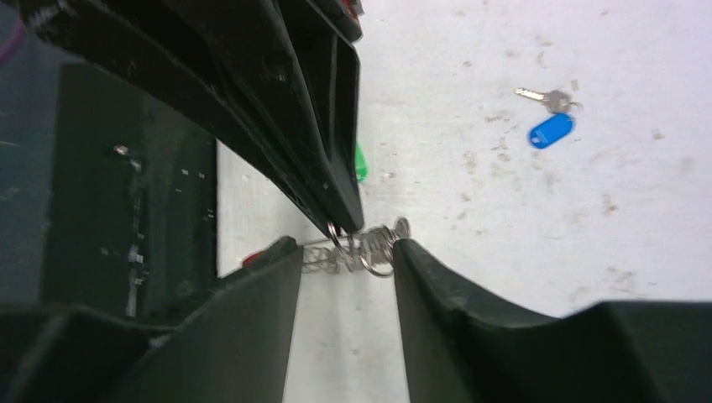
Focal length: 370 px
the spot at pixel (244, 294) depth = 0.09 m
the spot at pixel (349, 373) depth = 0.29 m
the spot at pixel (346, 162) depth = 0.15 m
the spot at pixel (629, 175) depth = 0.34 m
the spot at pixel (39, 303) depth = 0.28 m
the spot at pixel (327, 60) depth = 0.14 m
